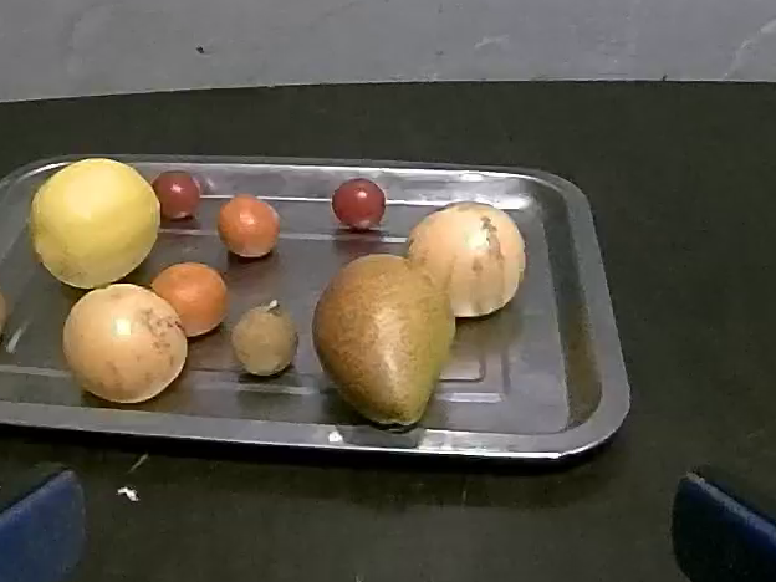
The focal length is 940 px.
1. The steel tray near (531, 388) is where the big yellow fruit near (96, 214) has to end up. Which way does it move, left or right?
a. left
b. right
b. right
2. Considering only width, is the brown pear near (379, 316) too wide to pass between fingers opened to 0.79 inches?
a. No
b. Yes
b. Yes
3. The brown pear is fixed in place; which horizontal direction should the steel tray near (531, 388) be shifted to reach it?
a. right
b. left
b. left
4. Should the big yellow fruit near (96, 214) go down or up in the frame in order to reach the steel tray near (531, 388)?
a. up
b. down
b. down
5. To be placed on the big yellow fruit near (96, 214), does the brown pear have to go down or up in the frame?
a. down
b. up
b. up
